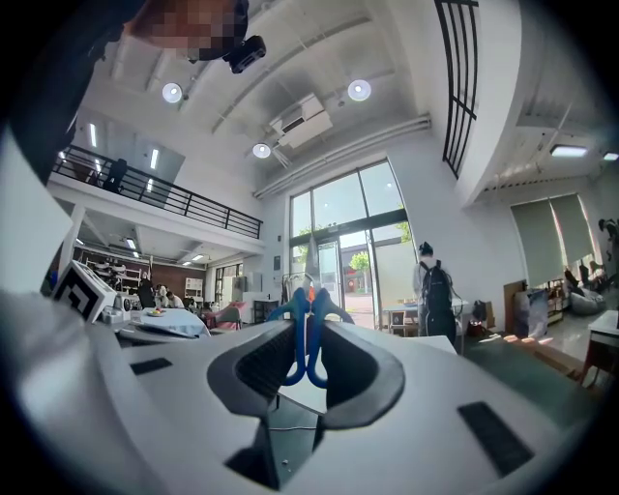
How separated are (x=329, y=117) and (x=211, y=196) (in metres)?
3.854

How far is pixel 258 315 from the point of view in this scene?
12.767ft

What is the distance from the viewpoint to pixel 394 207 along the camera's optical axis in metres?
3.099

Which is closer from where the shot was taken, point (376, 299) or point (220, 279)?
point (376, 299)

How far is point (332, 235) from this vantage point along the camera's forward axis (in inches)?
149.66

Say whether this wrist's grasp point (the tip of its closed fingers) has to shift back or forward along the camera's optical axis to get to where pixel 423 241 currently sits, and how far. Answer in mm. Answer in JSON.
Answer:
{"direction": "forward", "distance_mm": 2347}

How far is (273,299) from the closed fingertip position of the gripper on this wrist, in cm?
425.5

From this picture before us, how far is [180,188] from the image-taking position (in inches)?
112.74

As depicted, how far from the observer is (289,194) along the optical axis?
182.19 inches

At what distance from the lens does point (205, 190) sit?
345.8 cm

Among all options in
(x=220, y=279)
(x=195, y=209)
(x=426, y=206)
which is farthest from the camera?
(x=220, y=279)

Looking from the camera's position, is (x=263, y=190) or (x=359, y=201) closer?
(x=359, y=201)

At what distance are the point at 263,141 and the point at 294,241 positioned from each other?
3.298 m

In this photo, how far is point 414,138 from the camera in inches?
107.22

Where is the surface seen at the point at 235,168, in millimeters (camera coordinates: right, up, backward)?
(-2517, 2641, -4215)

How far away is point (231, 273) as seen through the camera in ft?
16.958

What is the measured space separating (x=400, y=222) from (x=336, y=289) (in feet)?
7.224

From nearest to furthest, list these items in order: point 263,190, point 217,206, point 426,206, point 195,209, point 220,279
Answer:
point 426,206
point 195,209
point 217,206
point 263,190
point 220,279

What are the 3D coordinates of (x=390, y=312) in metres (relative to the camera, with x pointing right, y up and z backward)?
(1.358, -1.117, -2.191)

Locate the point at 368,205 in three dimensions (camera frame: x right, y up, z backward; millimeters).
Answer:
(1445, 1063, -3465)

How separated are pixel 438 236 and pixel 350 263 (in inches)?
79.43

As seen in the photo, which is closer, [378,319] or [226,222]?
[378,319]

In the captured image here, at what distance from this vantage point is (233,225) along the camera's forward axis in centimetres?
401.2

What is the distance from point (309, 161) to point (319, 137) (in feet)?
3.098

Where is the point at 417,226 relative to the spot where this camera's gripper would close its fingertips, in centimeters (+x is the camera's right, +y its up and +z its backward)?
(216.7, 47.5, -245.3)

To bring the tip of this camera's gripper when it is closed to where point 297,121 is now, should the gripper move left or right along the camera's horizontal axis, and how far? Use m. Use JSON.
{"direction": "left", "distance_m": 0.295}

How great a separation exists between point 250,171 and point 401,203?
16.049 ft
